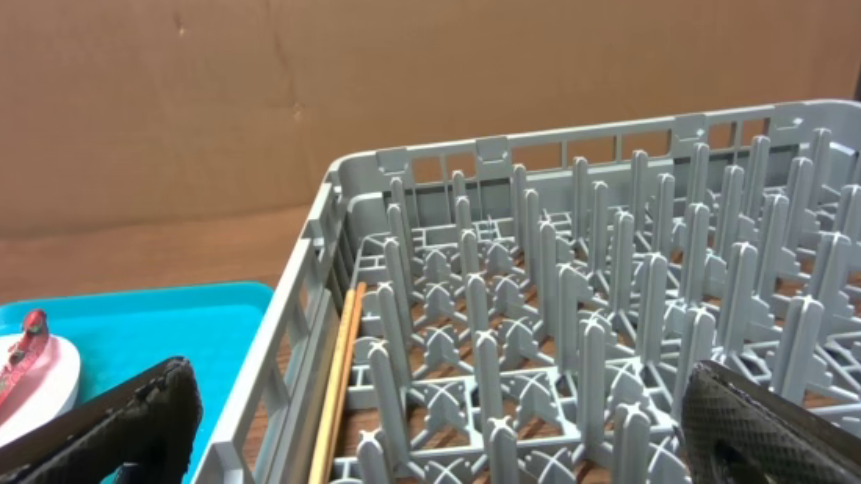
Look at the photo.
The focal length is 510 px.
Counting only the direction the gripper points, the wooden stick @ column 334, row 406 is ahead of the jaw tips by 0.150 meters.
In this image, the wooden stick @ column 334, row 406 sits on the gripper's left.
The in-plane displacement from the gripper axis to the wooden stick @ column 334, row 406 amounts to 0.063 meters to the left and 0.165 meters down.
